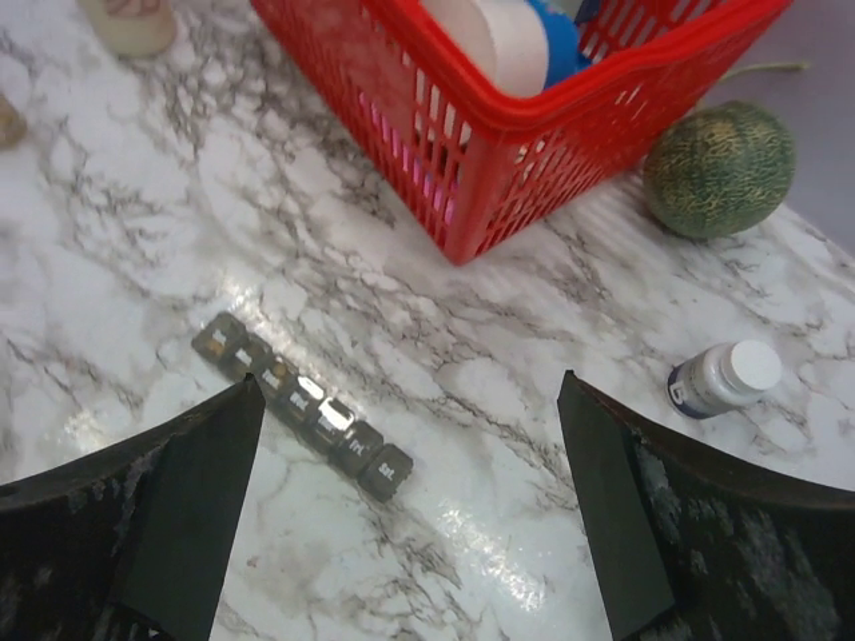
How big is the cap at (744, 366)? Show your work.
True span ≈ 4.1 cm
Opposite edges: (722, 366), (780, 366)
Span in pixels = 780 - 722 = 58 px
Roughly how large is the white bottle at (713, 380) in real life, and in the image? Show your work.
True span ≈ 9.1 cm
Opposite edges: (668, 395), (779, 360)
Span in pixels = √((779 - 668)² + (395 - 360)²) = 116 px
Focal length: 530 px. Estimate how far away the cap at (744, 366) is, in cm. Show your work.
Distance from the camera = focal length · true span / span in pixels = 530 · 4.1 / 58 = 37.5 cm
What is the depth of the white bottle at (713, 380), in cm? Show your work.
Distance from the camera = focal length · true span / span in pixels = 530 · 9.1 / 116 = 41.6 cm
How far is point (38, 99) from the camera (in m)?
0.510
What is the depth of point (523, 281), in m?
0.485
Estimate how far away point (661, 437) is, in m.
0.099
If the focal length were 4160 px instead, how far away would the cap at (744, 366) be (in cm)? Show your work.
Distance from the camera = focal length · true span / span in pixels = 4160 · 4.1 / 58 = 294.1 cm
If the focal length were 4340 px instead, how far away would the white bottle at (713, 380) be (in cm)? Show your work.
Distance from the camera = focal length · true span / span in pixels = 4340 · 9.1 / 116 = 340.5 cm
